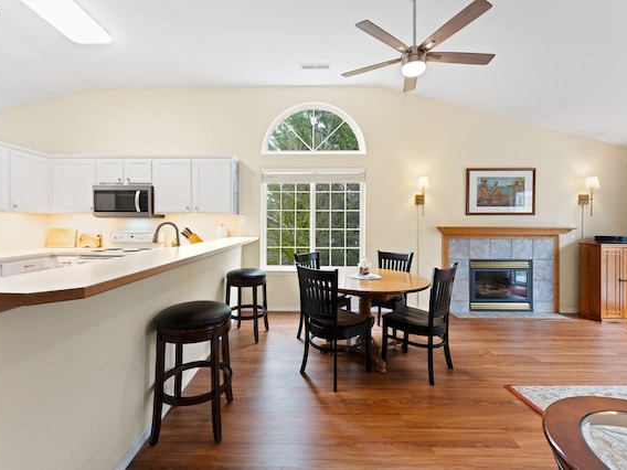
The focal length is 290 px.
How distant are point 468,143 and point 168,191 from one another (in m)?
4.31

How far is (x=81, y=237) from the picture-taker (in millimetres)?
4094

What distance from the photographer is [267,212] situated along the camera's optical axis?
4410mm

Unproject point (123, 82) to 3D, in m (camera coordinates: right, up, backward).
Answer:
(-2.67, 2.14, -4.02)

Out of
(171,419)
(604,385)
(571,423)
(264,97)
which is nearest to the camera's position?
(571,423)

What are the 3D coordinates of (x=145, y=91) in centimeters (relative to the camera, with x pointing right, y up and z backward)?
(-247, 211, -422)

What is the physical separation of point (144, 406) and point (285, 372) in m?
1.15

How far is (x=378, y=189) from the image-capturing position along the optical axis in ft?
14.3

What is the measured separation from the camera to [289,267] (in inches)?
173

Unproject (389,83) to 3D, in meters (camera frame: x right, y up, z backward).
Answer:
(1.05, 2.12, -4.16)

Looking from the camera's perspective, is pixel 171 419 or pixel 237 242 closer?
pixel 171 419

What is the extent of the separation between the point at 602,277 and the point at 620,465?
4.22 m

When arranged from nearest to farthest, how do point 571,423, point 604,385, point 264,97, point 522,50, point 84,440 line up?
1. point 571,423
2. point 84,440
3. point 604,385
4. point 522,50
5. point 264,97

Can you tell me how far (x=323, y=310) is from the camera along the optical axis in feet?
7.76

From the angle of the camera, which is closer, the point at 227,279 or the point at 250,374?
the point at 250,374

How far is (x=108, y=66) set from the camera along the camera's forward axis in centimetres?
358

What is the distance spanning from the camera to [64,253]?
3.61 m

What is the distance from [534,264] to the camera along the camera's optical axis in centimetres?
439

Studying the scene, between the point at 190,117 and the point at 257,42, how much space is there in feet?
5.46

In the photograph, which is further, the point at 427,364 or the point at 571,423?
the point at 427,364

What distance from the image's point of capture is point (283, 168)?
4287 mm

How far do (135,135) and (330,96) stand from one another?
9.59 feet

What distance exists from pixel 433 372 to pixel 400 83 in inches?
143
